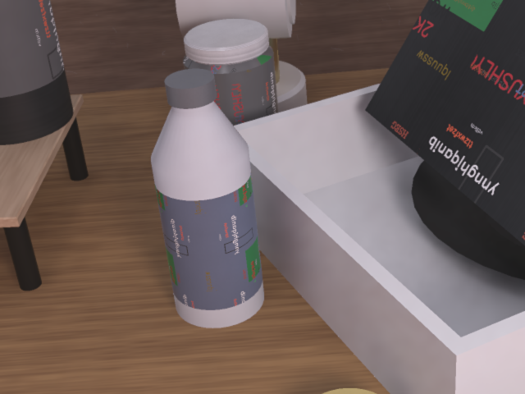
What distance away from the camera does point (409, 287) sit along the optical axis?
614 millimetres

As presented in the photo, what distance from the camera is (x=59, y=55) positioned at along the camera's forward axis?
714 millimetres

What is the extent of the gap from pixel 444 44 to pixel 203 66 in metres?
0.19

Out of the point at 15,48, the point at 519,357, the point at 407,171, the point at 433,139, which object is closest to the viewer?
the point at 519,357

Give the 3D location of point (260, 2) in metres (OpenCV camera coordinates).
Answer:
(-0.002, -0.167, 0.777)

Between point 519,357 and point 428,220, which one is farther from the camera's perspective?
point 428,220

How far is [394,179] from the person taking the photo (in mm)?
740

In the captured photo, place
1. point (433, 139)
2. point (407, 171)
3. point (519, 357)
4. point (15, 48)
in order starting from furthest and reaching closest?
1. point (407, 171)
2. point (15, 48)
3. point (433, 139)
4. point (519, 357)

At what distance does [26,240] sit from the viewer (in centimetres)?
63.7

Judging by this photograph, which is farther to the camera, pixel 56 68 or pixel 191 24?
pixel 191 24

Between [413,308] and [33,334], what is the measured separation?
27.1 cm

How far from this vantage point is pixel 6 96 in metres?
0.69

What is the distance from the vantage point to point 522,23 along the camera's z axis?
1.939 feet

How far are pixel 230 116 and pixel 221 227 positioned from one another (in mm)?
191

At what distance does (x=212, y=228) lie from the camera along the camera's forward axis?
0.56 metres

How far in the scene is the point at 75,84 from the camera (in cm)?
121.4

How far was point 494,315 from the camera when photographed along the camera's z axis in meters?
0.58

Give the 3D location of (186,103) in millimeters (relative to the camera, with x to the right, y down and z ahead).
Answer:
(-45, -55, 534)

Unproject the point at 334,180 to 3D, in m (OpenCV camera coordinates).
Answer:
(0.059, -0.013, 0.741)

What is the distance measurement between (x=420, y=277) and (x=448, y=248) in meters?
0.04

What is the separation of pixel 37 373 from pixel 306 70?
719 millimetres

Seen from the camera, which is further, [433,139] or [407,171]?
[407,171]

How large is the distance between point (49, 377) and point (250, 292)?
0.14 m
